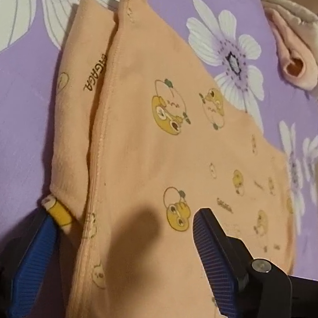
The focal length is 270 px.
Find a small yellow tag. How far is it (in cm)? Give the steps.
Pixel: (57, 211)
Edges: (45, 197), (68, 224)
Apparent size = sqrt((68 - 45)**2 + (224 - 197)**2) = 35 px
Actual size ~ 1.5 cm
Distance from the camera = focal length * actual size / apparent size = 270 * 1.5 / 35 = 11.6 cm
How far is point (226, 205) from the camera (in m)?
0.211
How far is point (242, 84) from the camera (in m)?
0.385
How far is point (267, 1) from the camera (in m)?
0.576
